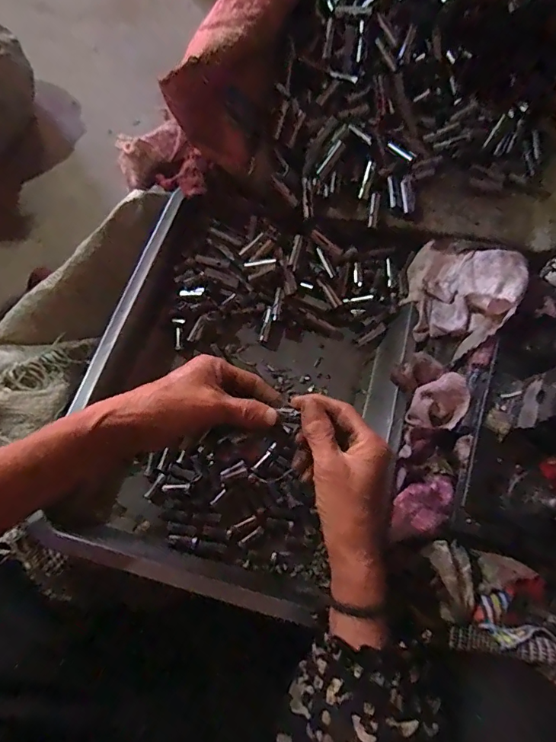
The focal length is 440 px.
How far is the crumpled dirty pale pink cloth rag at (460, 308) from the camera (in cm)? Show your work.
Edges: (454, 242), (454, 364)
Real size: about 11.6 cm
Apparent size = 364 - 242 = 122 px
Distance = focal length * real size / apparent size = 440 * 11.6 / 122 = 41.8 cm
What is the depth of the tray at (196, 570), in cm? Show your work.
Edges: (32, 530), (413, 315)
Real size: about 41.9 cm
Apparent size = sqrt((413 - 32)^2 + (530 - 315)^2) = 437 px
Distance = focal length * real size / apparent size = 440 * 41.9 / 437 = 42.2 cm
